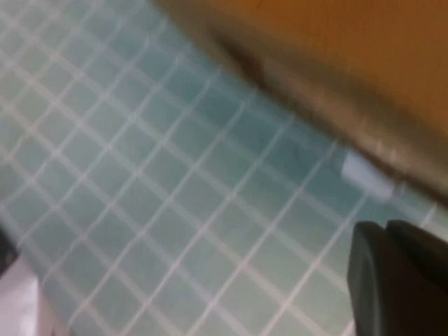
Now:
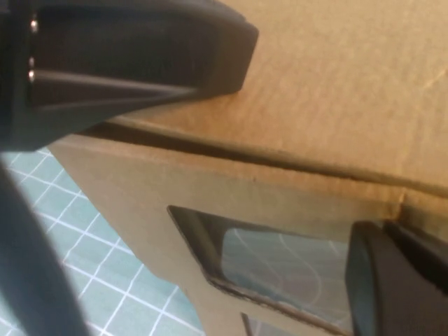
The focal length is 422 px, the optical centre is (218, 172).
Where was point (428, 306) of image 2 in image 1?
on the gripper
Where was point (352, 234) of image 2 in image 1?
on the gripper
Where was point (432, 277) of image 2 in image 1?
on the gripper
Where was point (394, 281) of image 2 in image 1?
on the gripper
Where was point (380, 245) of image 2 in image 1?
on the gripper
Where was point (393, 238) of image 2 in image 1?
on the gripper
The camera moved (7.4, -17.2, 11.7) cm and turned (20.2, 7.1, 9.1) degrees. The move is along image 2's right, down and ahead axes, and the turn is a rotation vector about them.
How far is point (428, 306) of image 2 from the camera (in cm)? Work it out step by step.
Same point in image 1: it moves with the camera, so can't triangulate
Depth ≈ 7.6 cm
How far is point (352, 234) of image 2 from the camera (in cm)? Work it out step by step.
Same point in image 1: it moves with the camera, so can't triangulate
Depth ≈ 11.1 cm
